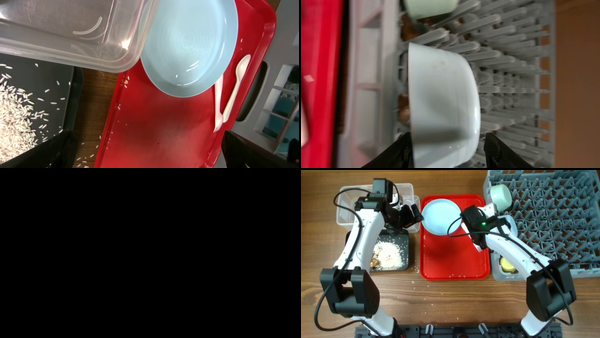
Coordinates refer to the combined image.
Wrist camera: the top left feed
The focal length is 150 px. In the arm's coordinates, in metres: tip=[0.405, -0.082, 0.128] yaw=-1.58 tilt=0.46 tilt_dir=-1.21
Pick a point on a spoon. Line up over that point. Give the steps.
Spoon: pixel (233, 91)
Going straight down, the gripper lands at: (108, 81)
Error right in the image ~ 0.261 m
Error up in the image ~ -0.048 m
Image right, in the arm's axes = (cos(yaw), sin(yaw)) = (cos(-1.58), sin(-1.58)) = (-0.009, -1.000)
Image up, in the arm's axes = (-sin(yaw), cos(yaw)) = (1.000, -0.009)
Move = error right * image right + error up * image up = 0.261 * (-0.009, -1.000) + (-0.048) * (1.000, -0.009) = (-0.050, -0.261) m
New position = tip + move = (0.405, -0.082) + (-0.050, -0.261) = (0.355, -0.343) m
Length of the move = sqrt((-0.050)**2 + (-0.261)**2) = 0.266 m
Lined up before moving (within 0.02 m)? 0.266 >= 0.02, so no
